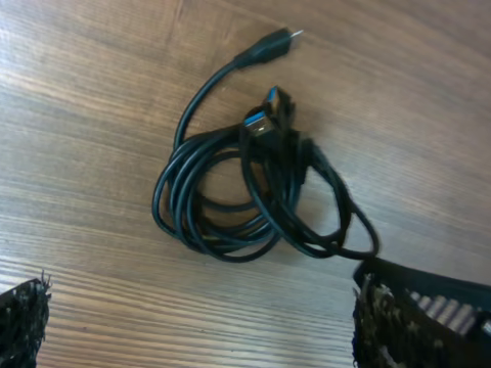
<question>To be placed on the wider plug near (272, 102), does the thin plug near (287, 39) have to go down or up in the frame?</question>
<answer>Down.</answer>
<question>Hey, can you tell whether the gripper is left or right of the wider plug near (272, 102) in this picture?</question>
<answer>Left.</answer>
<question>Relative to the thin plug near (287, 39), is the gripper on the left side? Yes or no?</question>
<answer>Yes.</answer>
